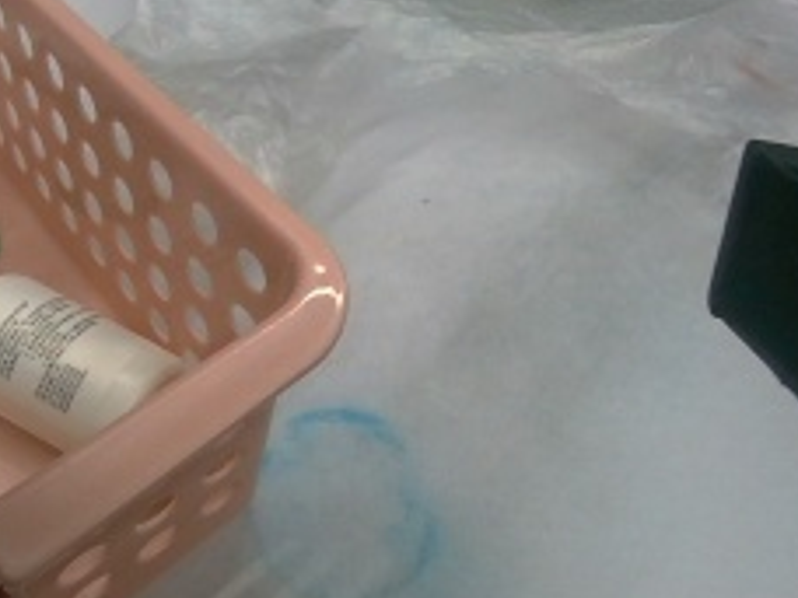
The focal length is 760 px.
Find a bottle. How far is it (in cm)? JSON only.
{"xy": [54, 365], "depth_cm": 16.4}
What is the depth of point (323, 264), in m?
0.12
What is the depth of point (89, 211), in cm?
19.3
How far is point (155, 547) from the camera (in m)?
0.15
